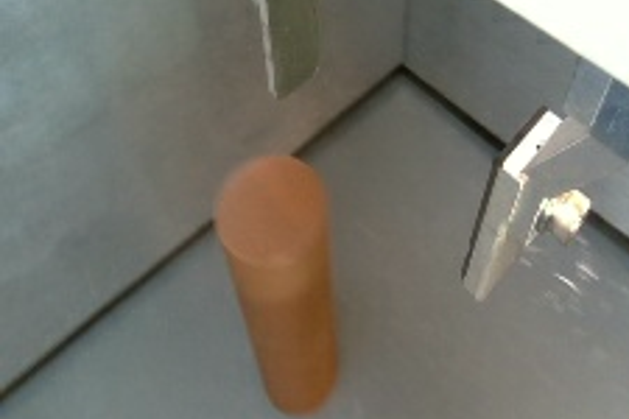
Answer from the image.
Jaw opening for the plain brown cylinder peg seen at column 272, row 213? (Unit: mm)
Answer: 36 mm
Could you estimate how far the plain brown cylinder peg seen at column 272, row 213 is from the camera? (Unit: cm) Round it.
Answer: 16 cm
